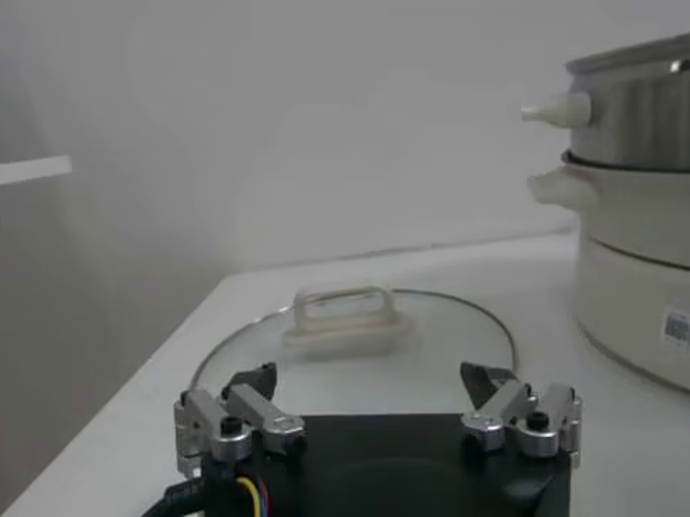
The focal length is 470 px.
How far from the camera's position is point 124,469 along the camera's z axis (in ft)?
1.062

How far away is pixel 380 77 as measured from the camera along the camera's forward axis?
632 millimetres

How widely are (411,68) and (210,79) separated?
27.9cm

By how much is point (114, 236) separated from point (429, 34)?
0.561m

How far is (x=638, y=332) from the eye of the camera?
31.1 centimetres

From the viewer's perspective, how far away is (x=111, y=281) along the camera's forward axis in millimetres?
767

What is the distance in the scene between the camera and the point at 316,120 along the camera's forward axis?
0.656 m

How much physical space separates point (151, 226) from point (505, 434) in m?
0.687

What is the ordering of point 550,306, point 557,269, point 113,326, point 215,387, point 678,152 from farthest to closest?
point 113,326, point 557,269, point 550,306, point 215,387, point 678,152

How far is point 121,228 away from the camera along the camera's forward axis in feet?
2.409

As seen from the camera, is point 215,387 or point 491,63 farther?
point 491,63

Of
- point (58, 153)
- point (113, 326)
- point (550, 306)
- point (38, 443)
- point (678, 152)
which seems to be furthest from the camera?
point (38, 443)

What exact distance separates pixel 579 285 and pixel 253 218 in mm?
475

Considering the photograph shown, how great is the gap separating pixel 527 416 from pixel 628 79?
230mm

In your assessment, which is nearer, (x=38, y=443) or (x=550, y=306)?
(x=550, y=306)

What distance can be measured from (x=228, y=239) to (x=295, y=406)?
41.5 centimetres

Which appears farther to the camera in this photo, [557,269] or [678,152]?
[557,269]

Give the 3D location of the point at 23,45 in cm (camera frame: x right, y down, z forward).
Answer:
(-45.8, -30.2, 65.5)

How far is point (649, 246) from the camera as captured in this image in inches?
11.52

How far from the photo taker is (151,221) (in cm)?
72.7

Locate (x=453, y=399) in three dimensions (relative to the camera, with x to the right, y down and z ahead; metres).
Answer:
(0.079, 0.104, 0.340)

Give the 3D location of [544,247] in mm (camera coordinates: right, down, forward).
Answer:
(269, -14, 627)

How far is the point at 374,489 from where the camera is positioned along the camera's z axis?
132 millimetres
